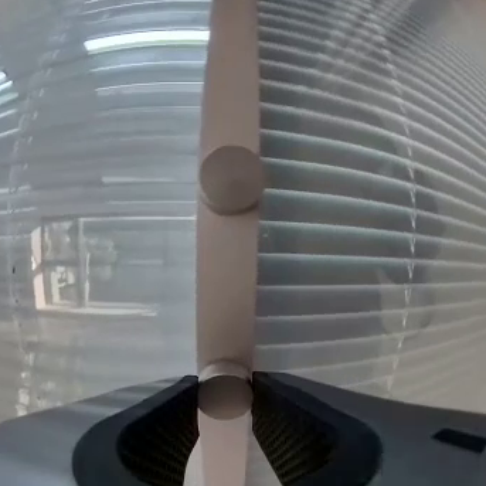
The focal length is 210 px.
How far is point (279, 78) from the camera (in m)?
0.121
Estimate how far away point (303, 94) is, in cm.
12.4
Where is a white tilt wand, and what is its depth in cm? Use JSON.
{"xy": [230, 179], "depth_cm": 9.2}
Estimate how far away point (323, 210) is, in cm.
13.3
